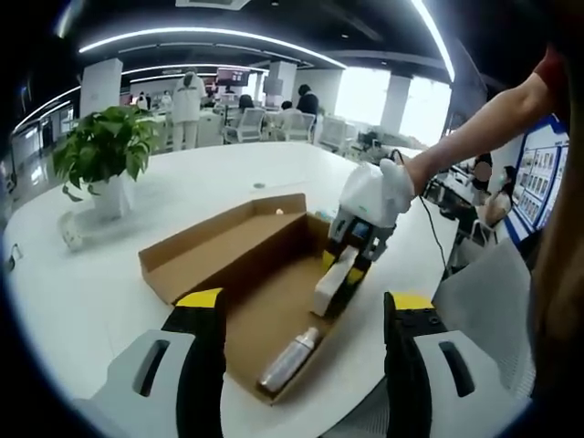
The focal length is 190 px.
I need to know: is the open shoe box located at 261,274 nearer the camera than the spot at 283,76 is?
yes
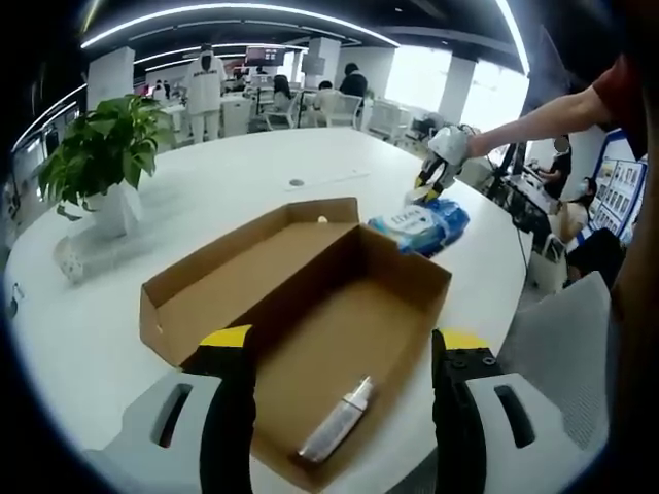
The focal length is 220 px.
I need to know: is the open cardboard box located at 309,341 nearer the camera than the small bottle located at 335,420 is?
no
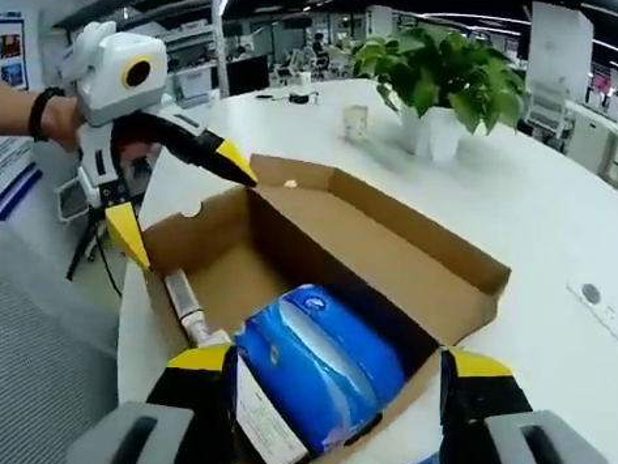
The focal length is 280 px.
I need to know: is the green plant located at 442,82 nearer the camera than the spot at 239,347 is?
no
